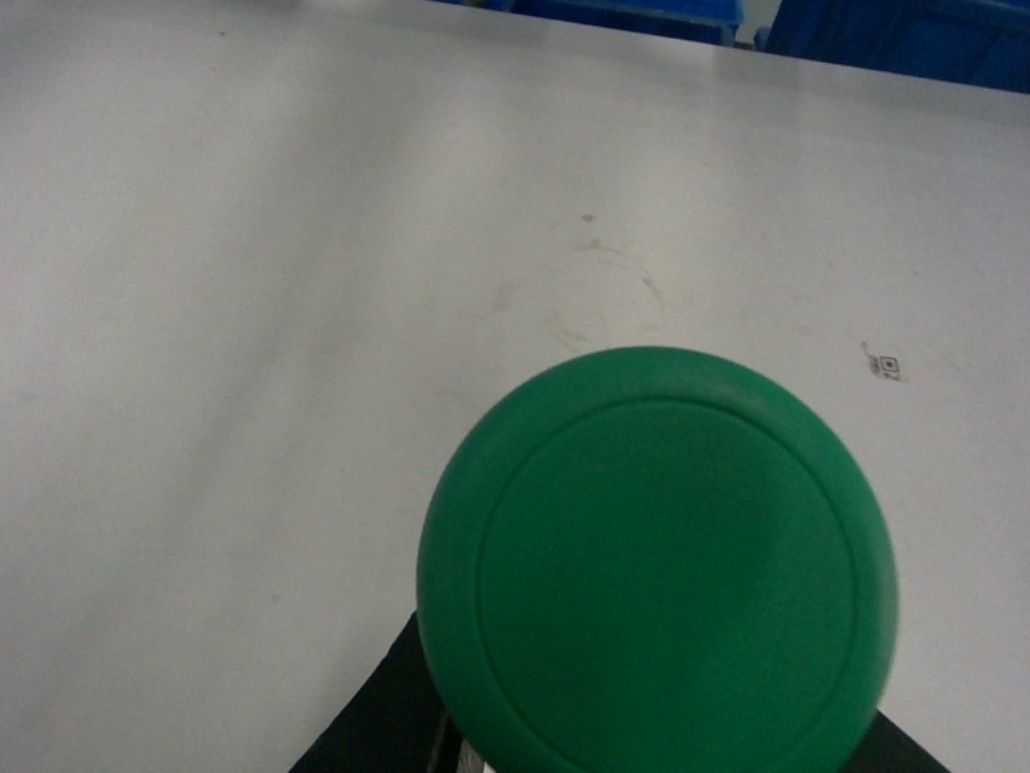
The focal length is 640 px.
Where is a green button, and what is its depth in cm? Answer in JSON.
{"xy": [655, 567], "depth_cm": 6.0}
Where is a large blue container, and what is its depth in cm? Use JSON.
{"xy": [963, 41], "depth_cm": 61.3}
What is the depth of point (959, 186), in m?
0.366
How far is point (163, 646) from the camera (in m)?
0.216
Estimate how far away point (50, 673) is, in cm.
21.0
